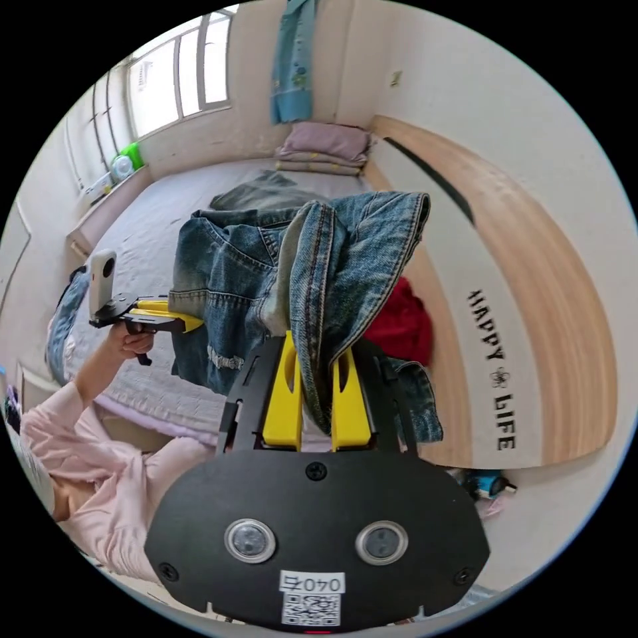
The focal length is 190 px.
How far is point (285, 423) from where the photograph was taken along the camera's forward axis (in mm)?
64

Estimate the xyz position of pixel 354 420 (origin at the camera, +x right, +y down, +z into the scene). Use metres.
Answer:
(0.013, 0.035, 0.065)

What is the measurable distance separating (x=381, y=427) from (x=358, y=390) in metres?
0.019

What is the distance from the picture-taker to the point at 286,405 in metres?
0.070

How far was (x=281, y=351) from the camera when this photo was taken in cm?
9.4

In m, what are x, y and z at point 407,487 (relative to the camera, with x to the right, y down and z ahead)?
(0.025, 0.046, 0.038)

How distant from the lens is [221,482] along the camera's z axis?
0.038 m

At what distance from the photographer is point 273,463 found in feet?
0.149

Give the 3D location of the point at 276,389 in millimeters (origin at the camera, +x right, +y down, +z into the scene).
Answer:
(-19, 26, 75)

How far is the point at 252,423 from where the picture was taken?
0.204 feet

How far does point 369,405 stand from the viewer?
0.228 feet

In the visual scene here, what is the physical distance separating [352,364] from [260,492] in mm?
65

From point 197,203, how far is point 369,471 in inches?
44.52

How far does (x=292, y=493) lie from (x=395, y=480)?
0.095 feet

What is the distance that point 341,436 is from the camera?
60 millimetres

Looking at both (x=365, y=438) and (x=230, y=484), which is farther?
(x=365, y=438)

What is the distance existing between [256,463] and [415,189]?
1.029m

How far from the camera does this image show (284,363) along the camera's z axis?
0.087 m
